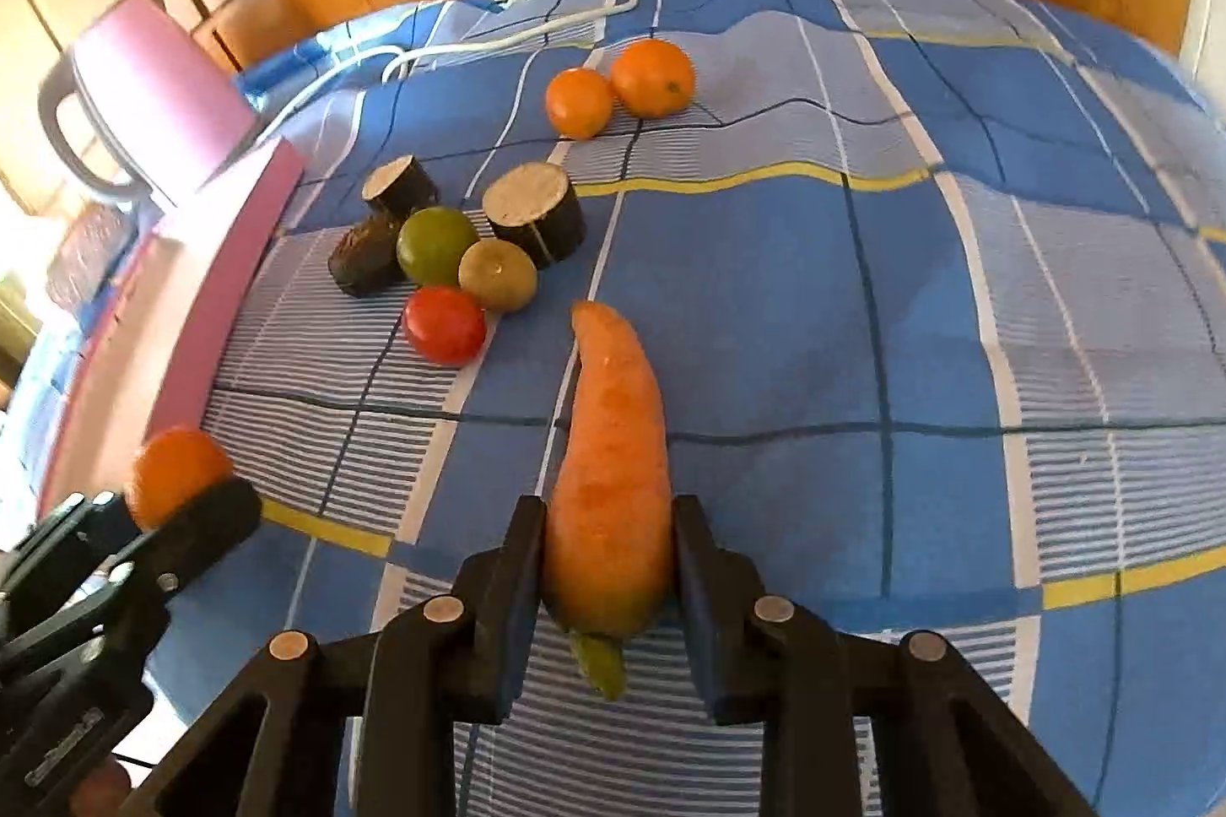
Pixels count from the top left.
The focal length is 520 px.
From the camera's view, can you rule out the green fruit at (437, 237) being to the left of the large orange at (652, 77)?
No

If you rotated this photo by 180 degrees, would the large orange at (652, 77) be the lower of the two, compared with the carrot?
Yes

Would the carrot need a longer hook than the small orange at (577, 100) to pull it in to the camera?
No

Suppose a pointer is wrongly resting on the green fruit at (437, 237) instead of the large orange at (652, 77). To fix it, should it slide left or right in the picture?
Right

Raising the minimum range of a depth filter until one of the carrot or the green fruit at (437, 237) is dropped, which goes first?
The carrot

